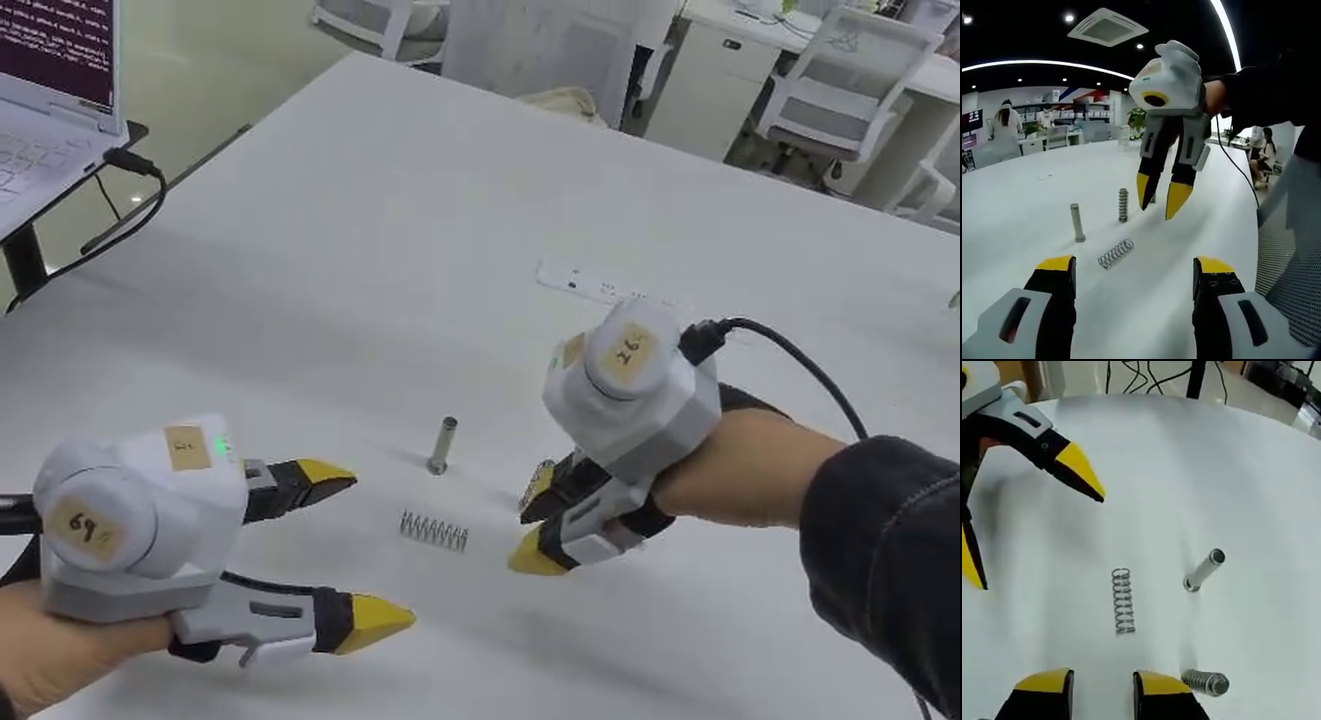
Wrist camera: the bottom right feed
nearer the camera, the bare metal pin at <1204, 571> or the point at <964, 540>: The point at <964, 540>
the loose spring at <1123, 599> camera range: 18.4 cm
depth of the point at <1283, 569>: 22.5 cm
